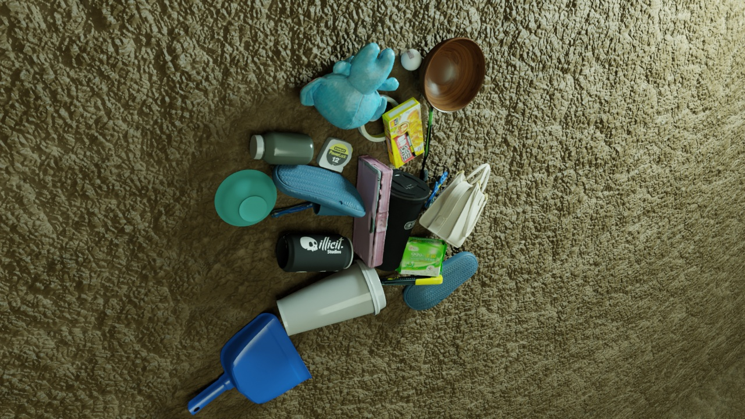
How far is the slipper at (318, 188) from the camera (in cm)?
105.3
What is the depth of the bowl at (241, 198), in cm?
101.5
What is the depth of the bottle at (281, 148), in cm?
98.5
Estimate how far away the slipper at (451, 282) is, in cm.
135.7
